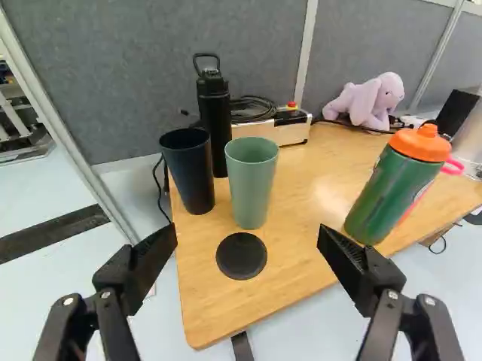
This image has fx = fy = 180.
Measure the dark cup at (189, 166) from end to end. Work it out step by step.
Real size ≈ 17.8 cm
Opposite edges: (182, 128), (199, 213)
Size in the image = √((199 - 182)² + (213 - 128)²) = 87 px
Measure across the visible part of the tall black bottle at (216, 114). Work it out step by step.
Real size ≈ 6.9 cm
Opposite edges: (200, 116), (230, 113)
Size in the image = √((230 - 200)² + (116 - 113)²) = 30 px
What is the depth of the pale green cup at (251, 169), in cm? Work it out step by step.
Real size ≈ 17.9 cm
Opposite edges: (251, 137), (251, 229)
Size in the image = 229 - 137 = 92 px
Distance from the camera = focal length × real size / size in the image = 180 × 17.9 / 92 = 35.0 cm
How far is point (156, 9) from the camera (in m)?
0.47
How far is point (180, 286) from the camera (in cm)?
29.0
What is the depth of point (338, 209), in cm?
41.6
